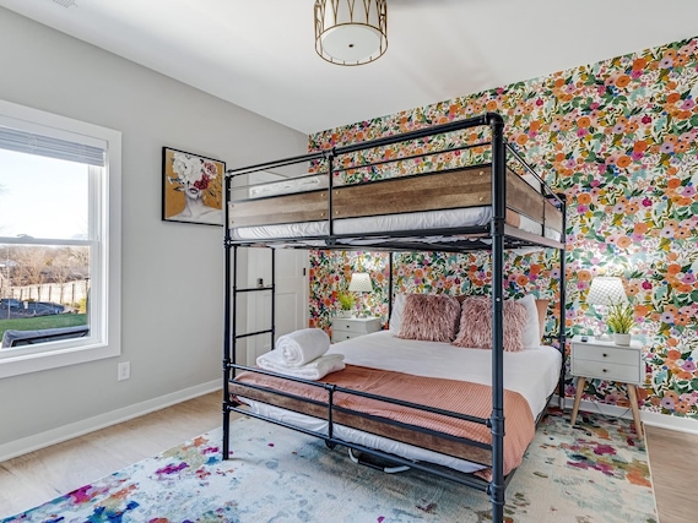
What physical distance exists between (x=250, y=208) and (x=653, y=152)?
9.55 feet

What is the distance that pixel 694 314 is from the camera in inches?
113

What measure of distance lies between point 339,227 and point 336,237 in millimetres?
48

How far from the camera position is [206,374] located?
3676 millimetres

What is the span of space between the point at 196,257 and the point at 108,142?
114cm

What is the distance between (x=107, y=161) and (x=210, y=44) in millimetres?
1113

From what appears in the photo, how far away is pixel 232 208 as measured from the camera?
2436 mm

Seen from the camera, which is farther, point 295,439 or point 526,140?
point 526,140

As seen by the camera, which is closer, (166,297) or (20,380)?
(20,380)

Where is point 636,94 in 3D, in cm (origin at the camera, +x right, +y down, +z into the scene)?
(214, -124, 306)

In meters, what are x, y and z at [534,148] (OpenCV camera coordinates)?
(1.58, -0.96, 3.49)

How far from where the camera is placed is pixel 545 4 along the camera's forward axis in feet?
8.02

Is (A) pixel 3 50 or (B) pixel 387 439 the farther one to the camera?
(A) pixel 3 50

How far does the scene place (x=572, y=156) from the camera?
3.31 meters

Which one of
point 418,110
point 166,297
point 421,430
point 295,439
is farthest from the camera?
point 418,110

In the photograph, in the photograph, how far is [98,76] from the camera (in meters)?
2.84

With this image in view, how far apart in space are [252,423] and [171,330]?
108 centimetres

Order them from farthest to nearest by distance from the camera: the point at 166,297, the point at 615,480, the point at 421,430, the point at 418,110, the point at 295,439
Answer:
the point at 418,110 > the point at 166,297 > the point at 295,439 > the point at 615,480 > the point at 421,430

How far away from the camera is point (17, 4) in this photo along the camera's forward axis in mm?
2362

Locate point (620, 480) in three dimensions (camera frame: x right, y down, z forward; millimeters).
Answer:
(1441, 1169, 2188)

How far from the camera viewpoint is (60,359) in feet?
8.61

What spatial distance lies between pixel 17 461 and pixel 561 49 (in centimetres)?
446

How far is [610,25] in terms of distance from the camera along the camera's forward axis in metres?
2.68
